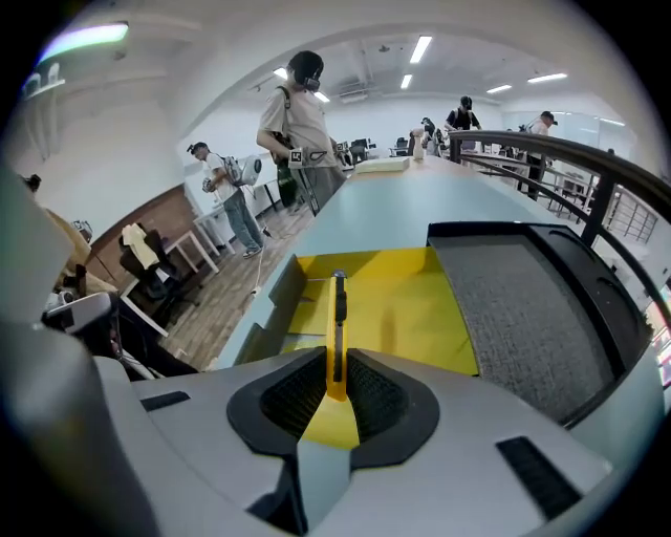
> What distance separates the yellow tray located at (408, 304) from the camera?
It's 18.0 centimetres away.
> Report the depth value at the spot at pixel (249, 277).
Around 175.4 centimetres.
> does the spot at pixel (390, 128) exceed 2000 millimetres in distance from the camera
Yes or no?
yes
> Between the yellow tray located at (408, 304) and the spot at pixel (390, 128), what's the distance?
It's about 664.6 centimetres.
